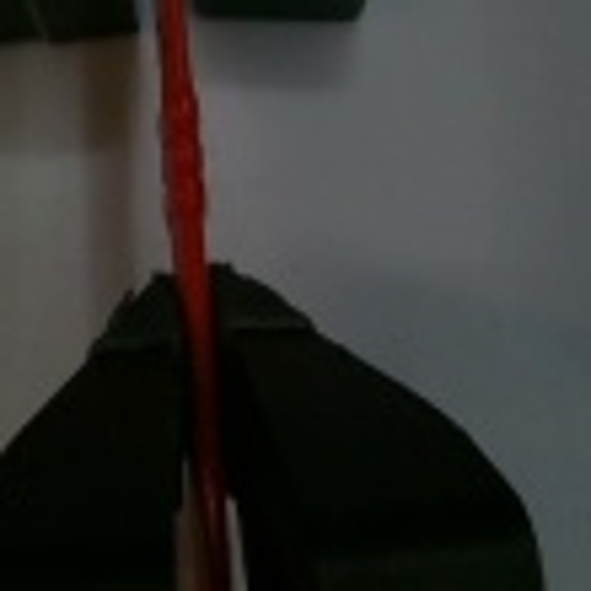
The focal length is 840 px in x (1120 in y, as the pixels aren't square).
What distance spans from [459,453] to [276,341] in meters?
0.030

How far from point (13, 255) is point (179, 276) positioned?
0.167ft

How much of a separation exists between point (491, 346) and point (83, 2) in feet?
0.295

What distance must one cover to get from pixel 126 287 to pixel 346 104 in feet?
0.165

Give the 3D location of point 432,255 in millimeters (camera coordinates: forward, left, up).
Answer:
(166, -25, 6)

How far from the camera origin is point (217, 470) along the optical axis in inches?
4.47

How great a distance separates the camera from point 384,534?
77 mm

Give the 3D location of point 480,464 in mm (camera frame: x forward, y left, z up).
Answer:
(85, -17, -12)

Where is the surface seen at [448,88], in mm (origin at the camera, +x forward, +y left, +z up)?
(168, -29, 30)

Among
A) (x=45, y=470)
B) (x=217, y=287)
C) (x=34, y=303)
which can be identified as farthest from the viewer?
(x=34, y=303)

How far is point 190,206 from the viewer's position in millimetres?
122

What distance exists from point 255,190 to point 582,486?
7.3cm

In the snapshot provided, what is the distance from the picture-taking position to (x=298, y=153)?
163 millimetres

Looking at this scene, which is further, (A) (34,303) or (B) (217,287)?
(A) (34,303)

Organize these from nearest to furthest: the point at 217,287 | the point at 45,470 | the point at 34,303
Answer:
1. the point at 45,470
2. the point at 217,287
3. the point at 34,303

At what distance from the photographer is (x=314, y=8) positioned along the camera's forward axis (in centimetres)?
15.8

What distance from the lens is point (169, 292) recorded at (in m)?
0.122

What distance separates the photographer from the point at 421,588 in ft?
0.249

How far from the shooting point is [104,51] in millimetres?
161

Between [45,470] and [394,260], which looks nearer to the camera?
[45,470]

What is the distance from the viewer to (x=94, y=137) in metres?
0.160

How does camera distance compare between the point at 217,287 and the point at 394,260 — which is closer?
the point at 217,287

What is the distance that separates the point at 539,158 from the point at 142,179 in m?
0.077
